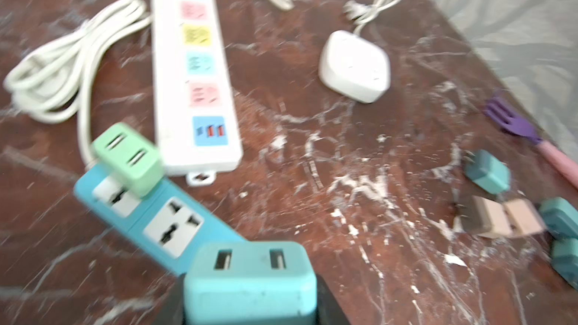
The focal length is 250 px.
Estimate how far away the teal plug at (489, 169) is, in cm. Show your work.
True size ~ 4.5 cm
Endpoints: (478, 185), (497, 159)
Apparent size = sqrt((497 - 478)**2 + (185 - 159)**2) = 32 px
Depth = focal length * true size / apparent size = 250 * 4.5 / 32 = 35.2 cm
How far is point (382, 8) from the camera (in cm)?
50.0
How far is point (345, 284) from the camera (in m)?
0.25
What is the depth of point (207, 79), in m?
0.28
